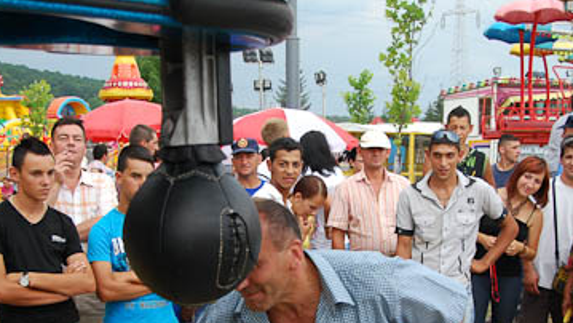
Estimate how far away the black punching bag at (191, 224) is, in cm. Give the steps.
Edges: (191, 146), (191, 306)
Actual span ≈ 27.2 cm
Span in the image = 306 - 146 = 160 px
Focal length ≈ 700 px
Depth = focal length * actual span / span in the image = 700 * 27.2 / 160 = 119.0 cm
